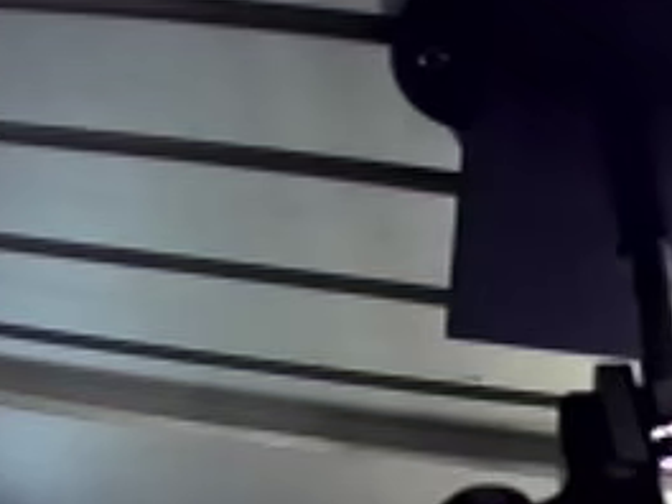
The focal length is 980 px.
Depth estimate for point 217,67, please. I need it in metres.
0.266 m
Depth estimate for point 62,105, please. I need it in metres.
0.282 m
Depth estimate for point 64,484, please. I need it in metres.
0.421 m
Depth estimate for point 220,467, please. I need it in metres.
0.393 m
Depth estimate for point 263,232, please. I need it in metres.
0.310 m
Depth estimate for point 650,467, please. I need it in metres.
0.132 m
